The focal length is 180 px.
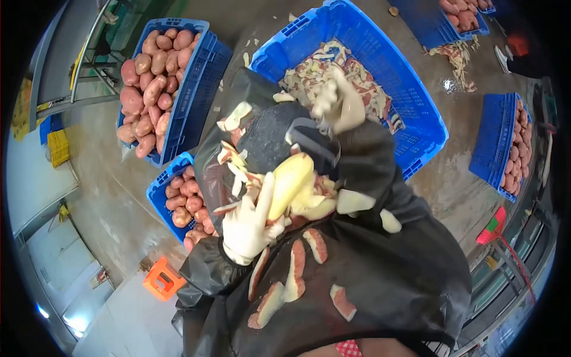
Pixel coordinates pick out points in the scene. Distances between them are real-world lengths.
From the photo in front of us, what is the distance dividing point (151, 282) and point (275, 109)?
5.614 feet

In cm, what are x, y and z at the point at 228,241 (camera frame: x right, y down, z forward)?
(-9.8, 11.1, 28.3)

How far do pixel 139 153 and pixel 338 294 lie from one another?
0.764m

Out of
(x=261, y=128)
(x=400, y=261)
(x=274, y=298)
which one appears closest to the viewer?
(x=400, y=261)

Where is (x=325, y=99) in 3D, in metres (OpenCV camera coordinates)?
(0.061, -0.119, 0.265)

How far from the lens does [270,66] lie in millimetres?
502

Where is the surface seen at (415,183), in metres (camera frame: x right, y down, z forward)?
(0.681, 0.045, 0.788)

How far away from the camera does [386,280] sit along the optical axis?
5.70 inches

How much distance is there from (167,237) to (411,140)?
1744 millimetres

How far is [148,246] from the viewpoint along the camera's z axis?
130.5 centimetres

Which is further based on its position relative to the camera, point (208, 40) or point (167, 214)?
point (167, 214)

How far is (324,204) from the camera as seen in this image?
1.080ft

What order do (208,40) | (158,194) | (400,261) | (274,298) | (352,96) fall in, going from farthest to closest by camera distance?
(158,194) > (208,40) > (352,96) > (274,298) > (400,261)

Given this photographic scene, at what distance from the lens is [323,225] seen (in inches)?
12.92

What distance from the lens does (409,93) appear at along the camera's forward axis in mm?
467

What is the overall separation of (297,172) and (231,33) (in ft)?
2.917

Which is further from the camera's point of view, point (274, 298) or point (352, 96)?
point (352, 96)

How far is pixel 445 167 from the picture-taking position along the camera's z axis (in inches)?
27.59

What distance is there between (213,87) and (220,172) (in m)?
0.523

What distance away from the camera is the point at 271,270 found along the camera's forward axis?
0.255 metres

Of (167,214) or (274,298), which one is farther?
(167,214)

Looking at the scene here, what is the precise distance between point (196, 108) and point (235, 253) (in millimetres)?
638

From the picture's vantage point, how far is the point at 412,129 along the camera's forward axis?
2.014 feet
